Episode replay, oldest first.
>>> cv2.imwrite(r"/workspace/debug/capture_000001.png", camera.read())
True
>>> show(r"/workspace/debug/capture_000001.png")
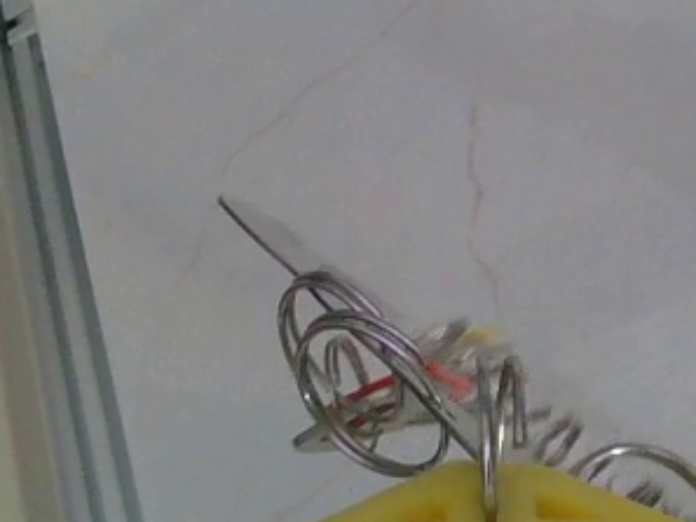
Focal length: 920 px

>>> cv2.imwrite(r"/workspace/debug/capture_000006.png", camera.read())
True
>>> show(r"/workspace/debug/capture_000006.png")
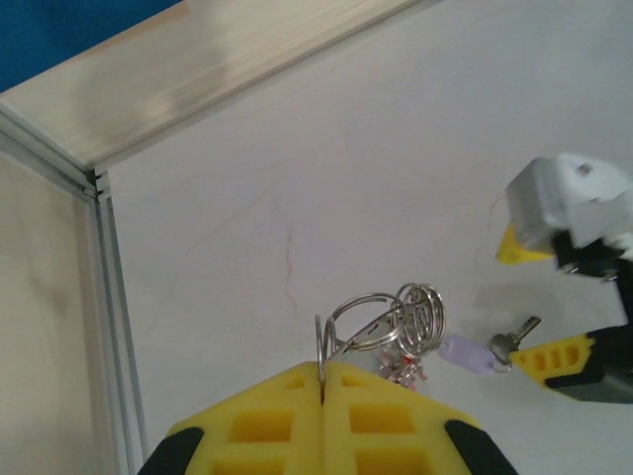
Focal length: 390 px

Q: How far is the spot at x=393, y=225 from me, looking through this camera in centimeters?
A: 40.3 cm
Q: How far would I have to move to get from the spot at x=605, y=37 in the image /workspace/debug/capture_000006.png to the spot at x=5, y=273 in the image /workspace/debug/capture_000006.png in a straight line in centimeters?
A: 69.4 cm
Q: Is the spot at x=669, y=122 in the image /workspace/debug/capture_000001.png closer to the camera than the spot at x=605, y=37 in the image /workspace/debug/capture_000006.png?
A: yes
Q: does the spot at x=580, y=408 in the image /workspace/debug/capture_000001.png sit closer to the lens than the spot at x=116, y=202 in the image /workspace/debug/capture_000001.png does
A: yes
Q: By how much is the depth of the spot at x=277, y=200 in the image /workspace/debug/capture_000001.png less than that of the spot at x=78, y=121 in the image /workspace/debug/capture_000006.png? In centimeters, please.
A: 7.1 cm
